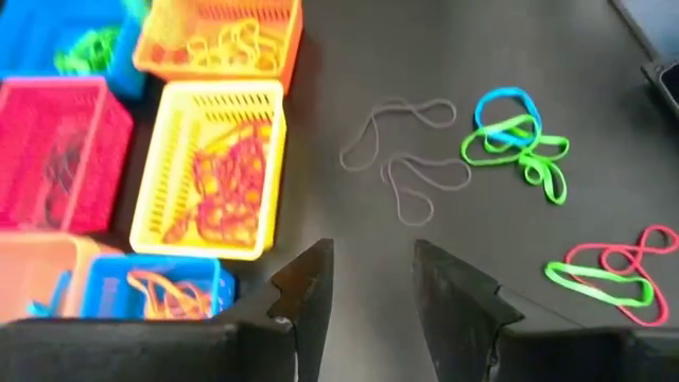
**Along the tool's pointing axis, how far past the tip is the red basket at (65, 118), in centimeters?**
About 29.0 cm, forward only.

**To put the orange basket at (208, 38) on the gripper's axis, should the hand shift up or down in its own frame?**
The gripper should go up.

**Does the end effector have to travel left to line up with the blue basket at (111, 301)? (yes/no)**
Yes.

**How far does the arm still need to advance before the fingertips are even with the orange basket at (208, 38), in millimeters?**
328 mm or so.

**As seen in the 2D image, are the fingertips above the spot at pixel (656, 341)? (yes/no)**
Yes.

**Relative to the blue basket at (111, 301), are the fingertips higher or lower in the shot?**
In the shot, the fingertips appear higher than the blue basket at (111, 301).

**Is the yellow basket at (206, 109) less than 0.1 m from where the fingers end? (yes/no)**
No.

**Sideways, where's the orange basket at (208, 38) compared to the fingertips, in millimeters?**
I'd say 164 mm to the left.

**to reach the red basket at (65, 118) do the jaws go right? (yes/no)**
No.

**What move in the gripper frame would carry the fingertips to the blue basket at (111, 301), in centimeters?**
Move 20.7 cm to the left, 12.9 cm down and 14.4 cm forward.

